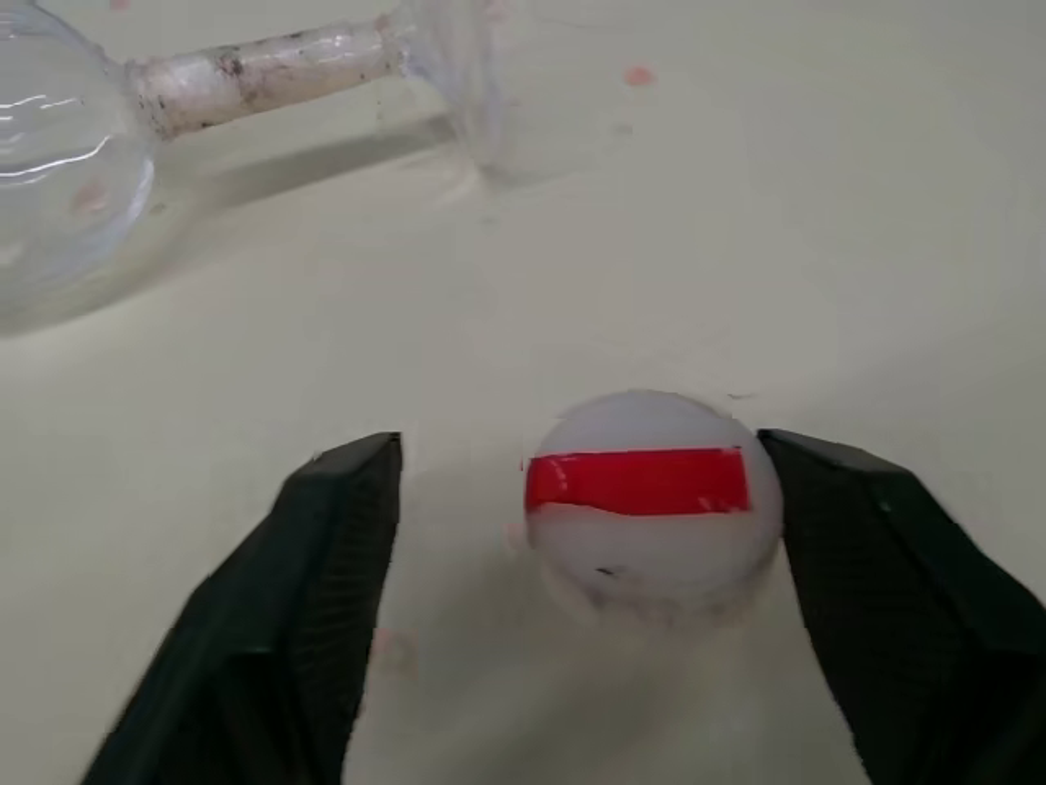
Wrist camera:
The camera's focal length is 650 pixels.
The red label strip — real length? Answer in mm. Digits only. 29
